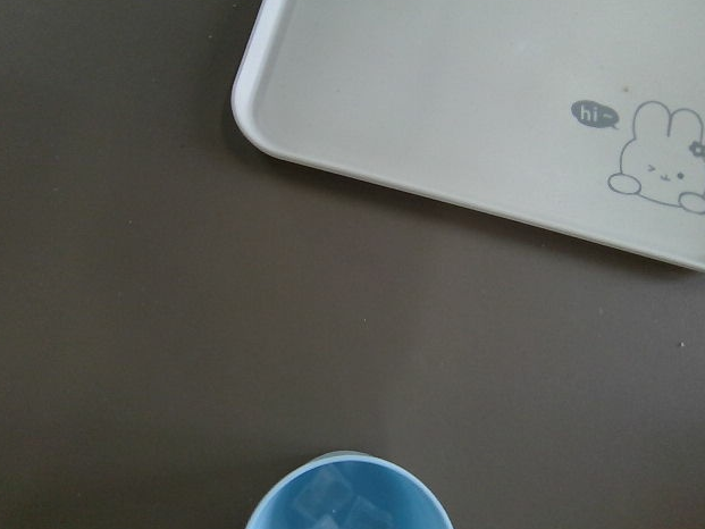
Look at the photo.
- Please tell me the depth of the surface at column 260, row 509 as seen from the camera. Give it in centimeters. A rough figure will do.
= 18
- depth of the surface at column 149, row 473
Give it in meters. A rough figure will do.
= 0.26
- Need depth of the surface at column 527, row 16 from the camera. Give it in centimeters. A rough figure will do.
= 32
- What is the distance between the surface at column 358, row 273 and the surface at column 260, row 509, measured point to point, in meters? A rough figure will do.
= 0.13
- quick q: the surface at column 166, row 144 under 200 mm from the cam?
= no
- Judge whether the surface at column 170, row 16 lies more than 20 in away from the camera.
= no
